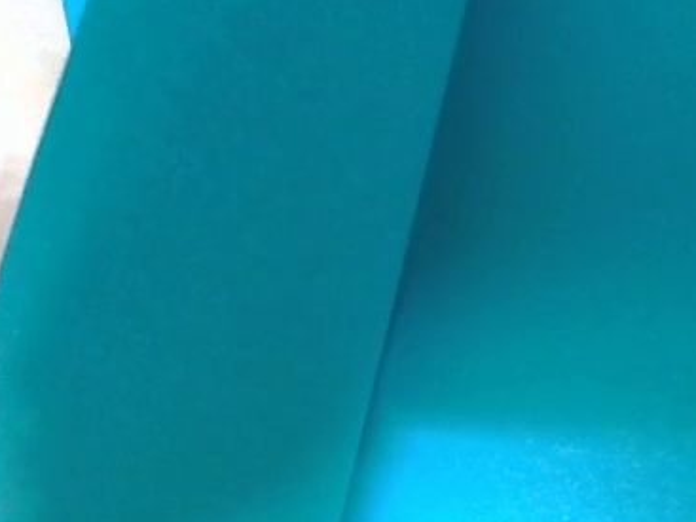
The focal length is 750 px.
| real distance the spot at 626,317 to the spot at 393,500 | 4.0 centimeters |
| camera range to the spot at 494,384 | 8.4 centimeters |
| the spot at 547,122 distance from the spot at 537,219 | 1.0 centimeters |
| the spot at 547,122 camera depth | 7.3 centimeters |
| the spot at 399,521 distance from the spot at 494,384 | 2.6 centimeters |
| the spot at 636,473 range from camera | 7.8 centimeters |
